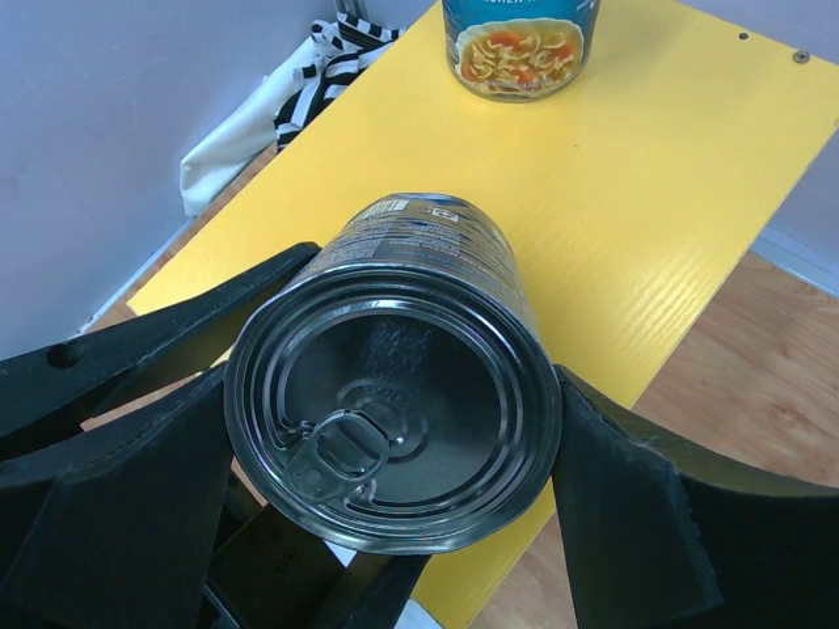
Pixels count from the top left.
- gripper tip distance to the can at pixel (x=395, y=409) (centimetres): 2.9
